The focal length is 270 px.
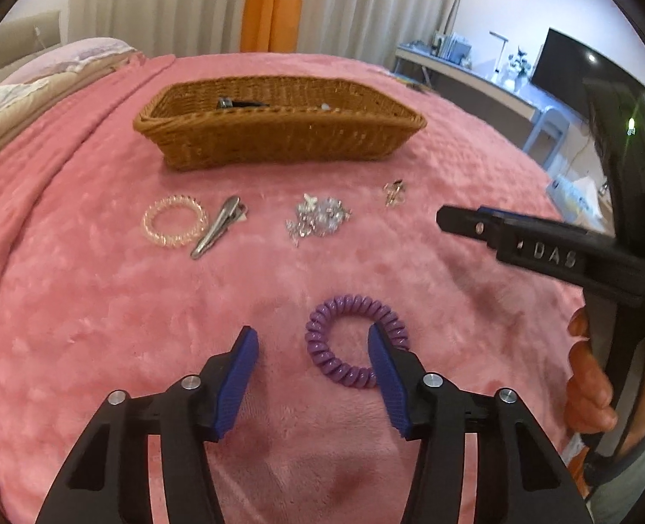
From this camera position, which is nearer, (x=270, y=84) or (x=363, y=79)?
(x=270, y=84)

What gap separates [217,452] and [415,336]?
0.384 ft

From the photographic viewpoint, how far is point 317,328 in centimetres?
12.7

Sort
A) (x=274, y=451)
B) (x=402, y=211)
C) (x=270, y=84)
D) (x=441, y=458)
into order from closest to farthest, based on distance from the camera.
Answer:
(x=441, y=458), (x=274, y=451), (x=402, y=211), (x=270, y=84)

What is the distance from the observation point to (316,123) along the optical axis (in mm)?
197

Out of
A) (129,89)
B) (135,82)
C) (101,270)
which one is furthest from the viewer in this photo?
(135,82)

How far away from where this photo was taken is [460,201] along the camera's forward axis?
0.828 feet

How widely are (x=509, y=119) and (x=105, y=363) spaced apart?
1.89 m

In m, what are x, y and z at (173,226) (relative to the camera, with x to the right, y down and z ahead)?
(-0.104, -0.025, 0.165)

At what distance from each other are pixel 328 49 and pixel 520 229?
2185 mm

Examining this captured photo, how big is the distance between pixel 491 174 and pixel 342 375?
39.5 centimetres

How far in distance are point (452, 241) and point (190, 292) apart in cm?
19.7

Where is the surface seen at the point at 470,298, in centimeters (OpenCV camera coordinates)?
(10.4, 2.5, 16.4)

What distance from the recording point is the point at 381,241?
18.6cm

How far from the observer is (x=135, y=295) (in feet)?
0.41

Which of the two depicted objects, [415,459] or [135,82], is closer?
[415,459]

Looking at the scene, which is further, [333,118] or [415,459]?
[333,118]

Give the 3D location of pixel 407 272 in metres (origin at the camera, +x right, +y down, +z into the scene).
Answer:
(0.057, 0.007, 0.170)

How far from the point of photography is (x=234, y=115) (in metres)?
0.17

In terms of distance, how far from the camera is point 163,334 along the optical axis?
114 millimetres

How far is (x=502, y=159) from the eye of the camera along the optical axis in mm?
428

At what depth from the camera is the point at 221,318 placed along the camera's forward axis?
0.13 m

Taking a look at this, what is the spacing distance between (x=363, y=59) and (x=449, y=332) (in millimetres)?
2298
